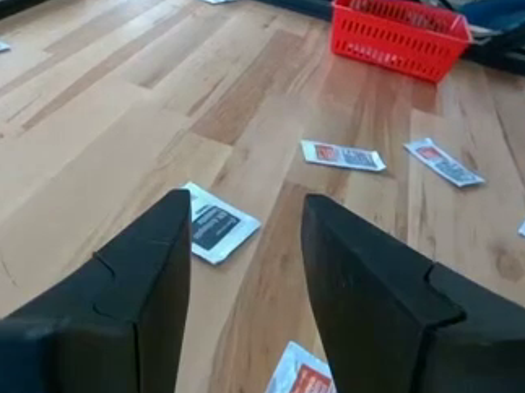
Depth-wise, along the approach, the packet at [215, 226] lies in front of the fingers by 7.4 inches.
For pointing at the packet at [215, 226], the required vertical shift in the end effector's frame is down.
